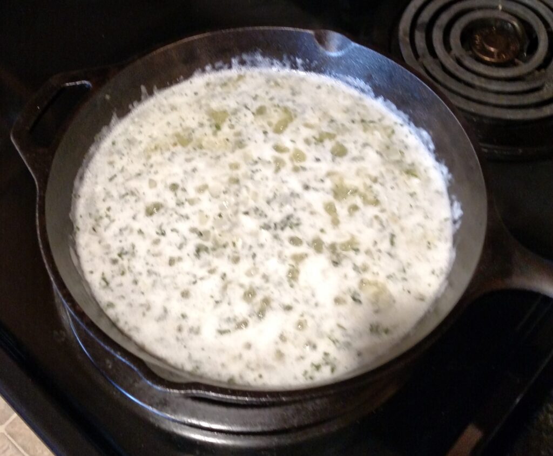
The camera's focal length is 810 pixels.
Next, the distance between the skillet handle at (39, 110) and pixel (311, 60). In cm, please. Round it. Reply in plain English.
Answer:
Estimated: 23 cm.
Depth to the skillet handle at (39, 110), please. In cm, please. Round it. Reply in plain English.
Answer:
The skillet handle at (39, 110) sits about 59 cm away.
Is it the case that pixel (311, 60) lies farther from the camera than pixel (494, 334)?
Answer:
Yes
What distance is there between pixel (494, 334) and pixel (160, 301) in cm? Round it. Reply in plain English.
Answer:
The distance is about 24 cm.
i need the depth for pixel (90, 131)
In cm, please. Round it. Reply in plain English.
Answer:
63 cm or so.
